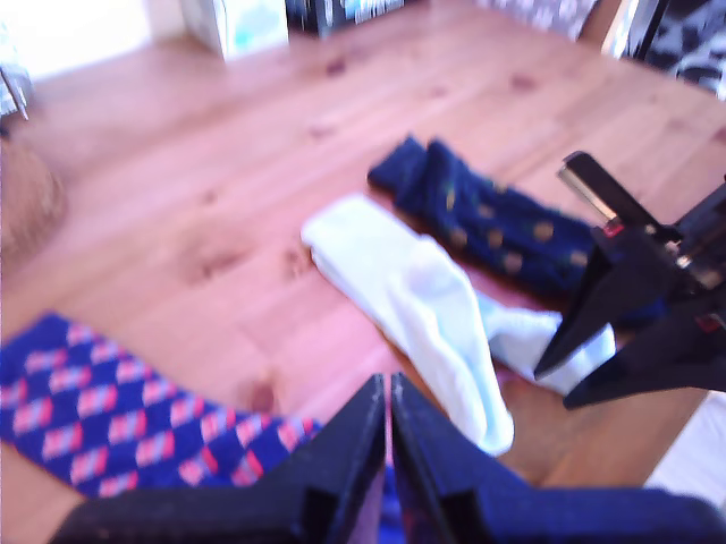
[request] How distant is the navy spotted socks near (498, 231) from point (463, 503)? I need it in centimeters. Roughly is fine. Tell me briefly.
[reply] The Euclidean distance from point (463, 503) to the navy spotted socks near (498, 231) measures 38 cm.
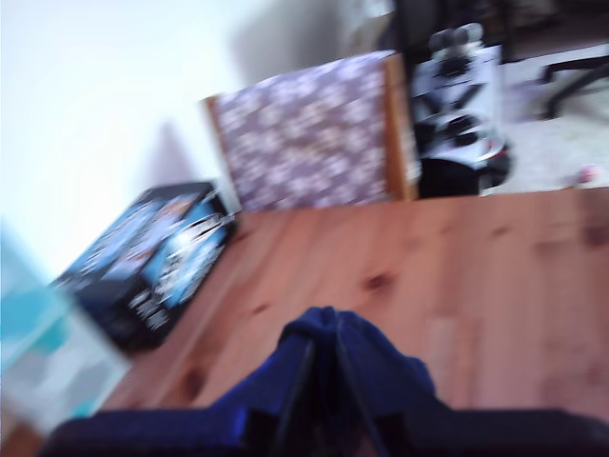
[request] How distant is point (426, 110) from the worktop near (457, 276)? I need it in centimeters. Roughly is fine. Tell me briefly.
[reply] The Euclidean distance from the worktop near (457, 276) to point (426, 110) measures 119 cm.
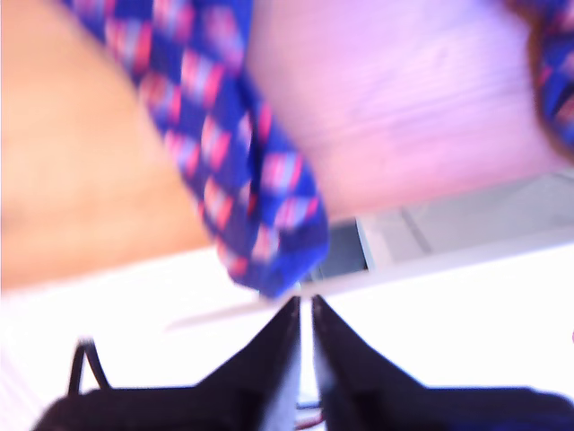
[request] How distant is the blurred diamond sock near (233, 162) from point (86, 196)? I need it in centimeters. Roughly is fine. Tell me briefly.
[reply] The Euclidean distance from point (86, 196) to the blurred diamond sock near (233, 162) measures 10 cm.
